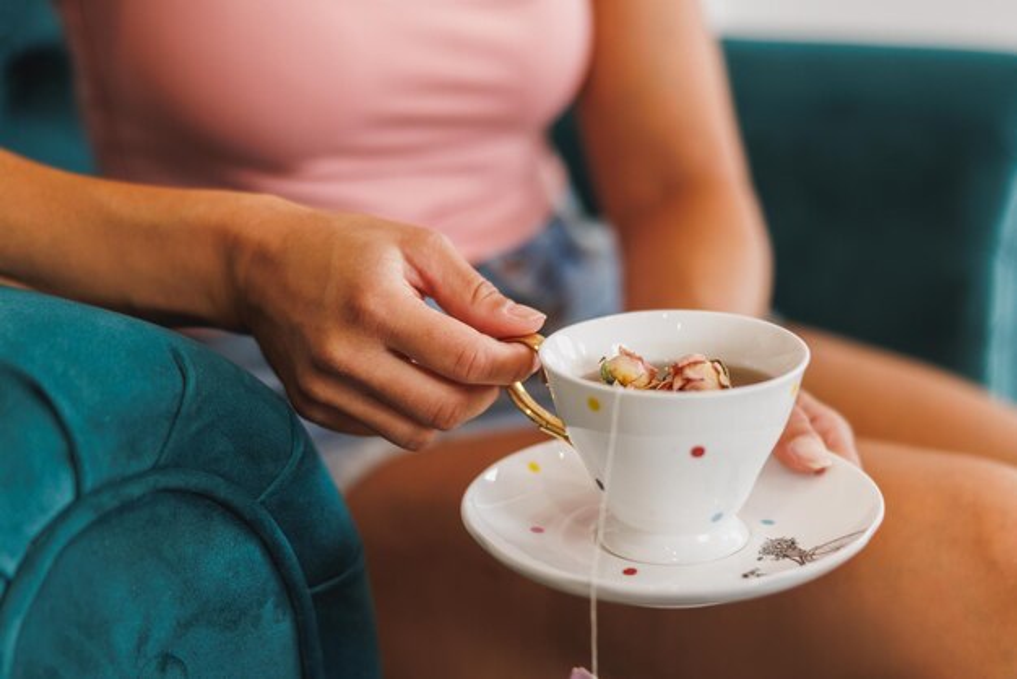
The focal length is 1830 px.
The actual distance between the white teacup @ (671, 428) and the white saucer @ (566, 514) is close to 3.1 inches.
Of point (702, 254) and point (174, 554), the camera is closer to point (174, 554).
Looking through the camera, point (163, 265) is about 26.9 inches away.
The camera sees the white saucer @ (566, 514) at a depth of 25.9 inches.
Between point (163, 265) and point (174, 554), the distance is 5.2 inches.
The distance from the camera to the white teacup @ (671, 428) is 23.4 inches.
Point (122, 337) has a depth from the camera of 23.5 inches.
